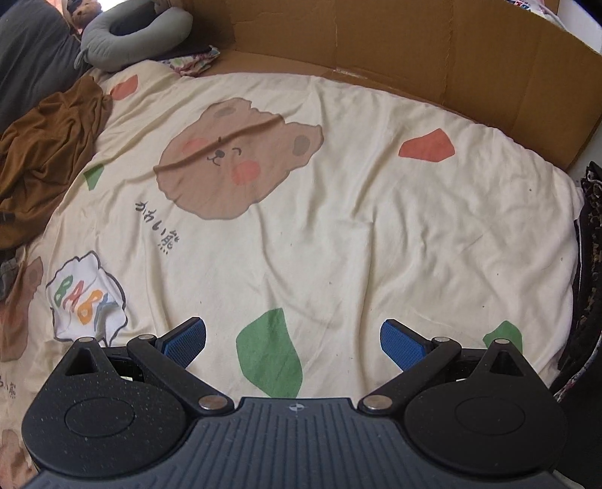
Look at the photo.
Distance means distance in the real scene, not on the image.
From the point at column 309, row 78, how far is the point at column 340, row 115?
0.130 m
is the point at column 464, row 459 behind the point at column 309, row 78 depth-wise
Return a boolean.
False
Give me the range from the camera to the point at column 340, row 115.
0.344 m
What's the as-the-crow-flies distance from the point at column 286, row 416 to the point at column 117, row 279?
0.297 m
